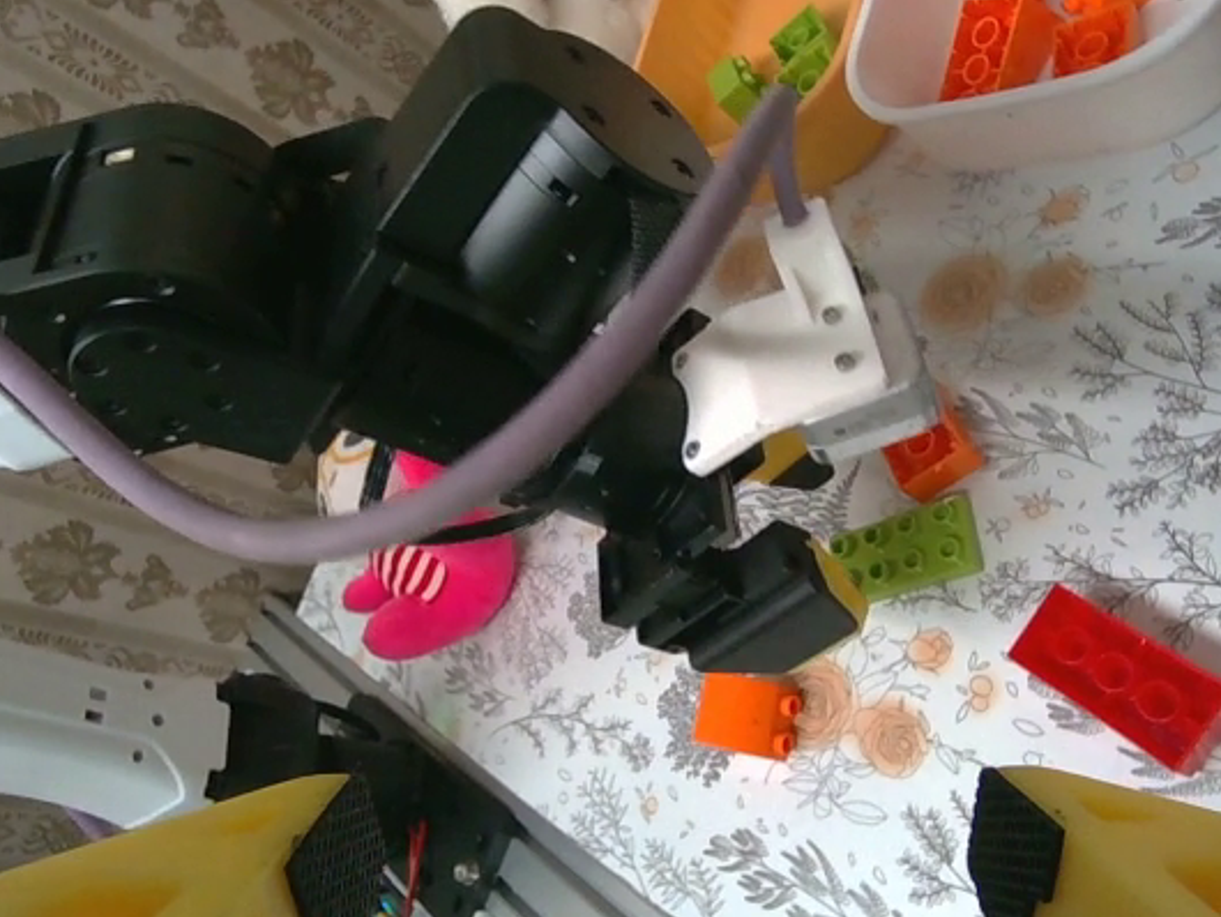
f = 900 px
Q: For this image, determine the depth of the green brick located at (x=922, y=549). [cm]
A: 36.6 cm
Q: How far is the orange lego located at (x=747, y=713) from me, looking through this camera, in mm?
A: 380 mm
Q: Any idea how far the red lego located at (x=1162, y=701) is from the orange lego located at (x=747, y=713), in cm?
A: 16.1 cm
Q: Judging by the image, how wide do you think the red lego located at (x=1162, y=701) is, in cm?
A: 3.0 cm
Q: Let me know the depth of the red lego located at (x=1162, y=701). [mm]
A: 279 mm
